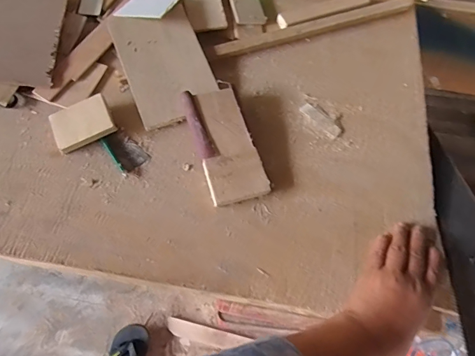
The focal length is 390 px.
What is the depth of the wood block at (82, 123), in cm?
50.3
